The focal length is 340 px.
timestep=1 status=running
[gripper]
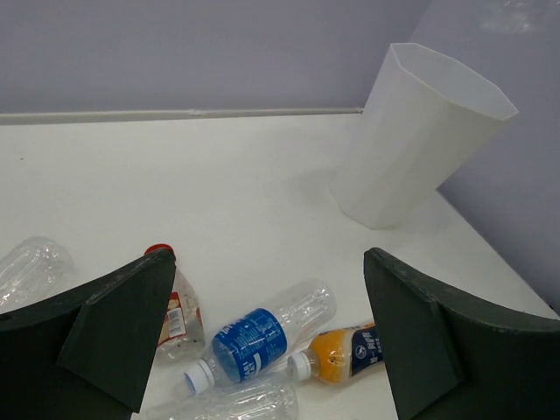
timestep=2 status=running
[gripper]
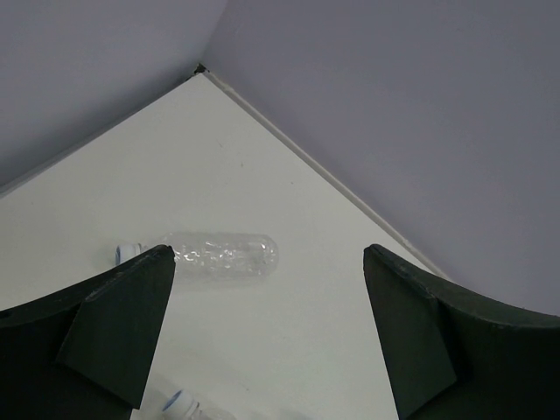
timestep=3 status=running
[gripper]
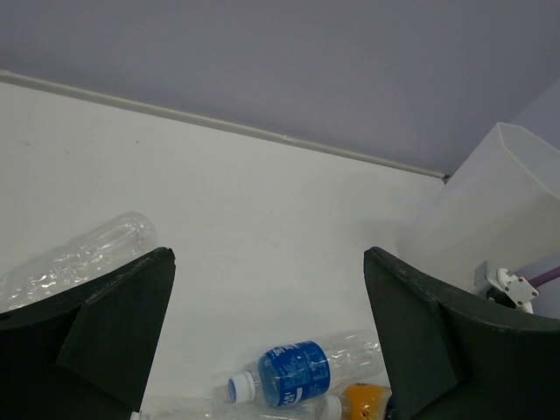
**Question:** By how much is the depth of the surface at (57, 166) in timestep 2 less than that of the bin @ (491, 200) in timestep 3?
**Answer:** 85 mm

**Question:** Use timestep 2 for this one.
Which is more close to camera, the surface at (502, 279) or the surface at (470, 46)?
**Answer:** The surface at (470, 46)

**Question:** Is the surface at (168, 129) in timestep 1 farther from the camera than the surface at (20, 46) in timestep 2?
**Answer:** Yep

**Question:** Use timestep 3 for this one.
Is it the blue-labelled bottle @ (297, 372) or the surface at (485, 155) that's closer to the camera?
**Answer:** The blue-labelled bottle @ (297, 372)

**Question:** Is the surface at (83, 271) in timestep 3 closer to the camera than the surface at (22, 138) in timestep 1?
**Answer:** Yep

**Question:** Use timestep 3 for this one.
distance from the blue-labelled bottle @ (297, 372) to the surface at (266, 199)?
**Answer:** 320 mm

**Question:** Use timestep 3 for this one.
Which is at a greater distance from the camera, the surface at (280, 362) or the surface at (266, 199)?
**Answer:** The surface at (266, 199)

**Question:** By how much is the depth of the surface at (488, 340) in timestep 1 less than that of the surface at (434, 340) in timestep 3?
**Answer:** 22 mm

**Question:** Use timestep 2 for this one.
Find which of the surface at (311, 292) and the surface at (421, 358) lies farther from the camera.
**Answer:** The surface at (311, 292)

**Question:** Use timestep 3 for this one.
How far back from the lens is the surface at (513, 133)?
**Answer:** 576 mm

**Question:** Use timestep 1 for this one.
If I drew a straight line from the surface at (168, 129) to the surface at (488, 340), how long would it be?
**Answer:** 693 mm

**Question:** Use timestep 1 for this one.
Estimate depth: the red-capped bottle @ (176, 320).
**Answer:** 384 mm

